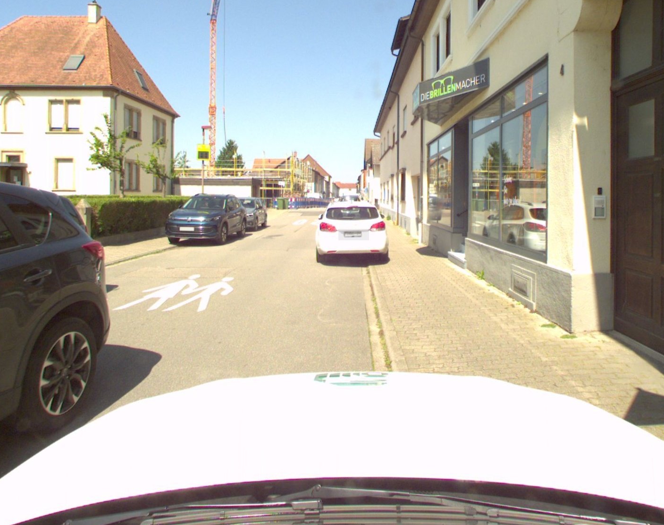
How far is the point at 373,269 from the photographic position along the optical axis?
10.2 metres

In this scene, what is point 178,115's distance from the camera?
36261 millimetres

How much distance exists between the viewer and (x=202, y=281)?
8591 mm

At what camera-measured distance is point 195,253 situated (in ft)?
43.0

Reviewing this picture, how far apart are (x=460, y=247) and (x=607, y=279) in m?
6.06

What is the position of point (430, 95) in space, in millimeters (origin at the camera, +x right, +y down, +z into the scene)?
(2066, -3423, 9055)

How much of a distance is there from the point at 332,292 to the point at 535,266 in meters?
3.36

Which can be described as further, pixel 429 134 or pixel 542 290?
pixel 429 134

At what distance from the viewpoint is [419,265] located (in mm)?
10411

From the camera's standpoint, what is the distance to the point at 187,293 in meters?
7.63

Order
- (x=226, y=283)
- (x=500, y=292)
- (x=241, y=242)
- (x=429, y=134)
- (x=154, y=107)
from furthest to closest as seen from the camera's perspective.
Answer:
(x=154, y=107)
(x=241, y=242)
(x=429, y=134)
(x=226, y=283)
(x=500, y=292)

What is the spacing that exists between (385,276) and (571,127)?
4.99m

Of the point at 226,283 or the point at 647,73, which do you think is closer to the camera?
the point at 647,73

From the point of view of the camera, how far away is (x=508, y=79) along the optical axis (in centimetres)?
668

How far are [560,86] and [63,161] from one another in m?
29.3

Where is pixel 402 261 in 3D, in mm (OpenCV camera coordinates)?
(1753, -63, 11284)

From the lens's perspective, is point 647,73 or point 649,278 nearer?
point 647,73

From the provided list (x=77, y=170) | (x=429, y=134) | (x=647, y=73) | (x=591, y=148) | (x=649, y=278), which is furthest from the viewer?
(x=77, y=170)

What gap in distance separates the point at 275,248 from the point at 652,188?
36.7 feet

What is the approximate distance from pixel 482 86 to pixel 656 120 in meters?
3.67

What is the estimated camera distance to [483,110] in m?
8.76

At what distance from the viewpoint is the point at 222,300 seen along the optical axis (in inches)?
283

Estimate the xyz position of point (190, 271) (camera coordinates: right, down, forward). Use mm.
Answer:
(-2952, 143, 9852)
